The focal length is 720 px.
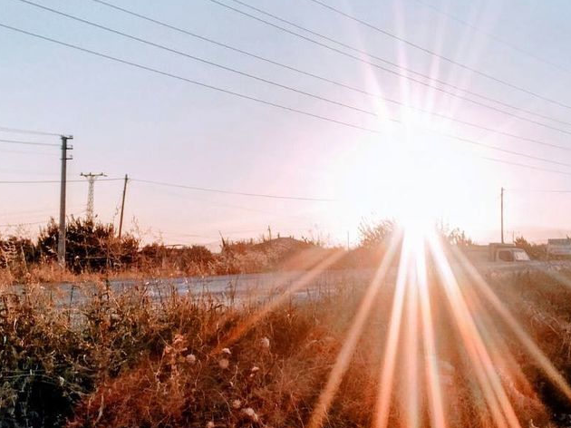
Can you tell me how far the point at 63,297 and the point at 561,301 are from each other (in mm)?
7200

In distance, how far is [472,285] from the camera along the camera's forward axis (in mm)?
9929

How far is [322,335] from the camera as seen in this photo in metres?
6.57

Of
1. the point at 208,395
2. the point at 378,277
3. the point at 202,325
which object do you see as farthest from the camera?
the point at 378,277

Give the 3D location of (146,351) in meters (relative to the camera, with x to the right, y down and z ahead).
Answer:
(-1.01, 1.01, 5.45)

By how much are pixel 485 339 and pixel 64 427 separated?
499 cm

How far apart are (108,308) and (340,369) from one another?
194cm

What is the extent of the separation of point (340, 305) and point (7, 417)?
3.64 meters

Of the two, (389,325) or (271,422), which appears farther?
(389,325)

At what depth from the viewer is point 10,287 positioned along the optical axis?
18.4ft

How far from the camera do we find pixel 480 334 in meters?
8.13

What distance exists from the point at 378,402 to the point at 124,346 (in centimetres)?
209

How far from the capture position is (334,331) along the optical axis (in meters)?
6.75

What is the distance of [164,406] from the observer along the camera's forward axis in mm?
4796

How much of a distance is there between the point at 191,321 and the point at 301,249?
44.9 feet

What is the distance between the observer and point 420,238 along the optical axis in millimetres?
15352

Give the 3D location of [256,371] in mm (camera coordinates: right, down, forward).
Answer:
(-208, 1172, 5434)

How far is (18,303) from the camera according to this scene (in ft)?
18.0

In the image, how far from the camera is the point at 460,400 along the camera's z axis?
6594 millimetres

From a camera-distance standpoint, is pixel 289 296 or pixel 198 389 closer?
pixel 198 389

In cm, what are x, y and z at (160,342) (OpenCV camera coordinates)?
(-95, 100, 575)

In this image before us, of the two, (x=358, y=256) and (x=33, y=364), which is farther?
(x=358, y=256)

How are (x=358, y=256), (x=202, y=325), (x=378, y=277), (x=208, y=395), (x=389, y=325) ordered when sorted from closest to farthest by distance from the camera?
1. (x=208, y=395)
2. (x=202, y=325)
3. (x=389, y=325)
4. (x=378, y=277)
5. (x=358, y=256)
